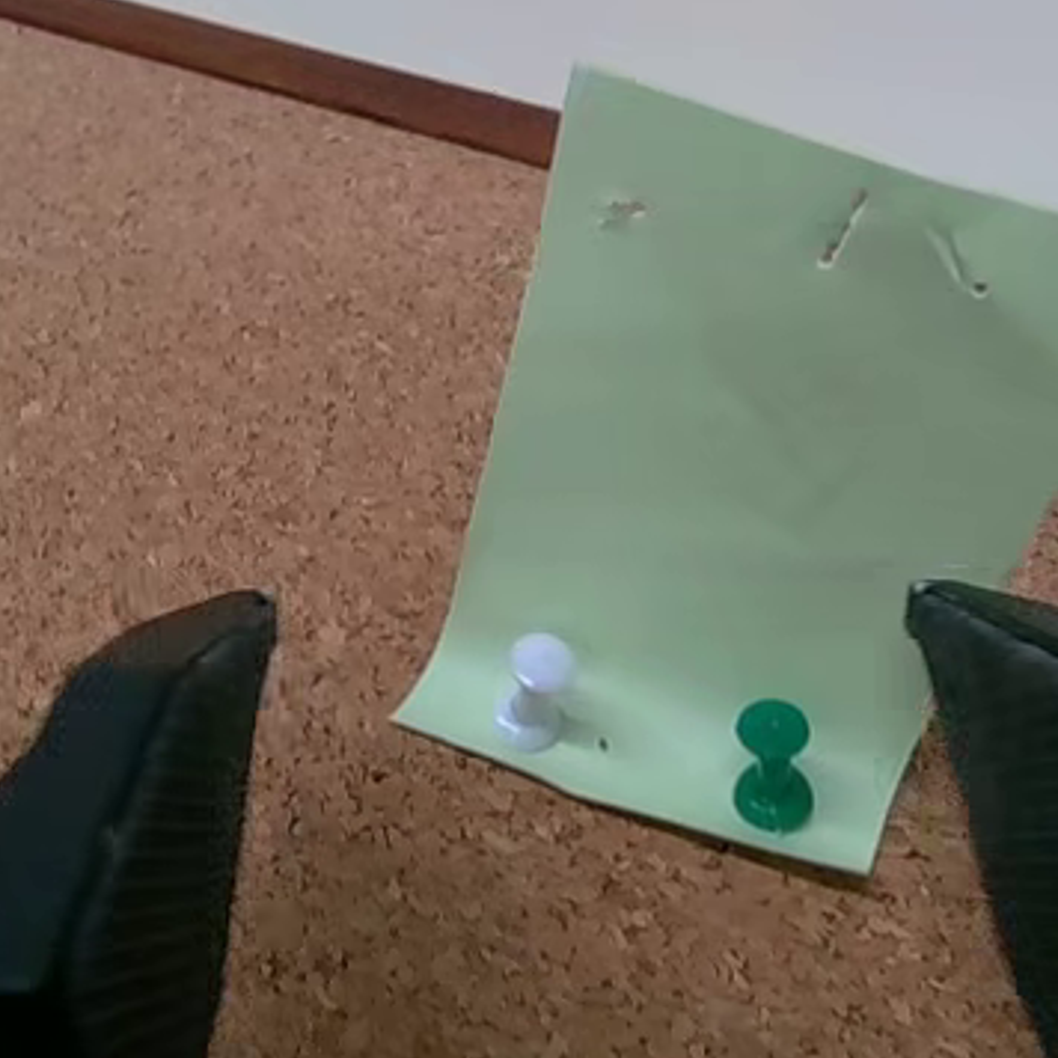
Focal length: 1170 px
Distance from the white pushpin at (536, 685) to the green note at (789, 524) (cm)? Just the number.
3.0
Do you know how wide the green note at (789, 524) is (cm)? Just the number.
5.2
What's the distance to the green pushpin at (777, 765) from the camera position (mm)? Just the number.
113
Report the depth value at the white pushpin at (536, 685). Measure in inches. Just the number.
4.6
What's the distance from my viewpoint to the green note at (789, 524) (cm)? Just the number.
11.4
